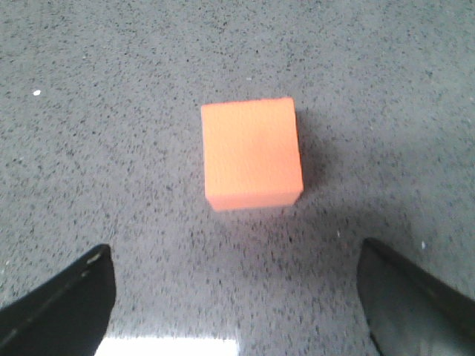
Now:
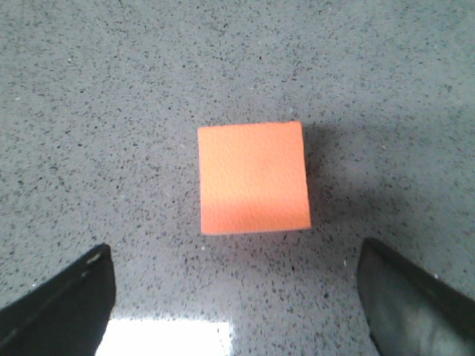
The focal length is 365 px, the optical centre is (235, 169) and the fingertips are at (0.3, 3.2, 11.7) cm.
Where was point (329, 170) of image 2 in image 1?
[322, 149]
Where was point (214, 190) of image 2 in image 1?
[216, 159]
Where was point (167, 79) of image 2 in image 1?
[172, 72]
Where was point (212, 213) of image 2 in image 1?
[215, 179]
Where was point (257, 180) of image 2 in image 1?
[254, 149]
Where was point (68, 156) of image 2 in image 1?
[83, 143]
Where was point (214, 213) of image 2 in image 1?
[216, 178]
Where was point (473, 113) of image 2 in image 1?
[453, 95]
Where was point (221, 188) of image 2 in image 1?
[222, 156]
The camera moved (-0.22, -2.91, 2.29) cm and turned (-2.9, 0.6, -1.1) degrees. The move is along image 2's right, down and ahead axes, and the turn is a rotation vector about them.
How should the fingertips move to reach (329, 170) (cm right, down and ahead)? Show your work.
In image 1: (322, 149)
Lens distortion: small
Corrected for the turn = (322, 149) rotated by (2.9, -0.6, 1.1) degrees = (319, 132)
Shift in y = 132 − 170 = -38 px
Pixels from centre = 132 − 169 = -37 px
Depth = (focal length × move down − pixels from centre × move ahead) / shift = (365 × (-2.91) − (-37) × 2.29) / (-38) = (-1062.15 − (-84.73)) / (-38) = -977.42 / (-38) = 25.7 cm
Right of the camera = (x − centre x) × depth / focal length = (329 − 235) × 25.7 / 365 = 6.6 cm
Down from the camera = (y − centre y) × depth / focal length = (170 − 169) × 25.7 / 365 = 0.1 cm
Offset = (right, down, depth) − fingertips = (6.6, 0.1, 25.7) − (0.3, 3.2, 11.7) = (6.3, -3.1, 14.0) cm
Between the fingers? no
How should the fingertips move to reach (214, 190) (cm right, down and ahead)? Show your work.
In image 1: (216, 159)
Lens distortion: small
Corrected for the turn = (216, 159) rotated by (2.9, -0.6, 1.1) degrees = (212, 140)
Shift in y = 140 − 190 = -50 px
Pixels from centre = 140 − 169 = -29 px
Depth = (focal length × move down − pixels from centre × move ahead) / shift = (365 × (-2.91) − (-29) × 2.29) / (-50) = (-1062.15 − (-66.41)) / (-50) = -995.74 / (-50) = 19.9 cm
Right of the camera = (x − centre x) × depth / focal length = (214 − 235) × 19.9 / 365 = -1.1 cm
Down from the camera = (y − centre y) × depth / focal length = (190 − 169) × 19.9 / 365 = 1.1 cm
Offset = (right, down, depth) − fingertips = (-1.1, 1.1, 19.9) − (0.3, 3.2, 11.7) = (-1.4, -2.1, 8.2) cm
Between the fingers? no
